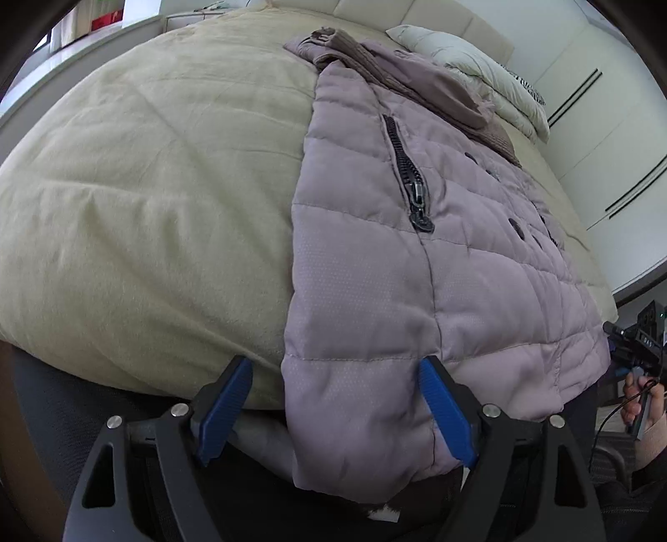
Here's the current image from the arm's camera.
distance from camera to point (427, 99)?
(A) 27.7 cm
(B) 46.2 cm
(A)
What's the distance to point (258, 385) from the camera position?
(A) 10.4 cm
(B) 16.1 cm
(A)
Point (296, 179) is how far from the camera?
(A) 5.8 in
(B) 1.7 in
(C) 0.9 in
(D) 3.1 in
(A)
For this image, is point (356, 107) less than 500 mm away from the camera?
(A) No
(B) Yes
(B)
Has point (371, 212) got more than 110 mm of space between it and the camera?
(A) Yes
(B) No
(A)
